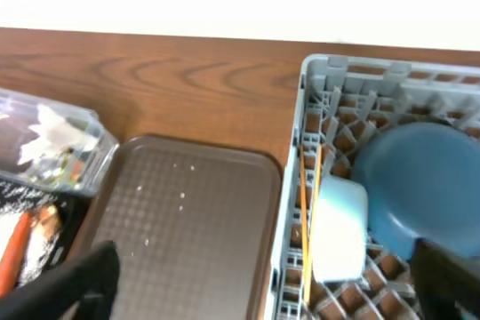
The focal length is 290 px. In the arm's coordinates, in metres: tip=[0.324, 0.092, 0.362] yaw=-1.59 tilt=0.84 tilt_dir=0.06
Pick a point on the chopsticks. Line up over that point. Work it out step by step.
Chopsticks: at (303, 221)
Spot straight below the gripper: (287, 279)
Error right in the picture ~ 0.026 m
Error up in the picture ~ 0.083 m
Picture right, in the arm's axes = (cos(yaw), sin(yaw)) = (cos(-1.59), sin(-1.59)) = (-0.019, -1.000)
Picture up, in the arm's axes = (-sin(yaw), cos(yaw)) = (1.000, -0.019)
Move = error right * picture right + error up * picture up = 0.026 * (-0.019, -1.000) + 0.083 * (1.000, -0.019) = (0.083, -0.028) m
New position = tip + move = (0.324, 0.092) + (0.083, -0.028) = (0.407, 0.064) m
Distance to move = sqrt(0.083**2 + (-0.028)**2) = 0.088 m
Lined up before moving (within 0.02 m)? 0.088 >= 0.02, so no
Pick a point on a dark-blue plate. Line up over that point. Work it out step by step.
Dark-blue plate: at (434, 192)
Spot straight below the gripper: (287, 279)
Error right in the picture ~ 0.184 m
Error up in the picture ~ 0.099 m
Picture right, in the arm's axes = (cos(yaw), sin(yaw)) = (cos(-1.59), sin(-1.59)) = (-0.019, -1.000)
Picture up, in the arm's axes = (-sin(yaw), cos(yaw)) = (1.000, -0.019)
Move = error right * picture right + error up * picture up = 0.184 * (-0.019, -1.000) + 0.099 * (1.000, -0.019) = (0.096, -0.186) m
New position = tip + move = (0.324, 0.092) + (0.096, -0.186) = (0.420, -0.094) m
Distance to move = sqrt(0.096**2 + (-0.186)**2) = 0.209 m
Lined up before moving (within 0.02 m)? 0.209 >= 0.02, so no
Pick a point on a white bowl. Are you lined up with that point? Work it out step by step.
White bowl: at (341, 228)
Spot straight below the gripper: (287, 279)
Error right in the picture ~ 0.056 m
Error up in the picture ~ 0.043 m
Picture right, in the arm's axes = (cos(yaw), sin(yaw)) = (cos(-1.59), sin(-1.59)) = (-0.019, -1.000)
Picture up, in the arm's axes = (-sin(yaw), cos(yaw)) = (1.000, -0.019)
Move = error right * picture right + error up * picture up = 0.056 * (-0.019, -1.000) + 0.043 * (1.000, -0.019) = (0.042, -0.057) m
New position = tip + move = (0.324, 0.092) + (0.042, -0.057) = (0.366, 0.035) m
Distance to move = sqrt(0.042**2 + (-0.057)**2) = 0.071 m
Lined up (within 0.02 m)? 0.071 >= 0.02, so no
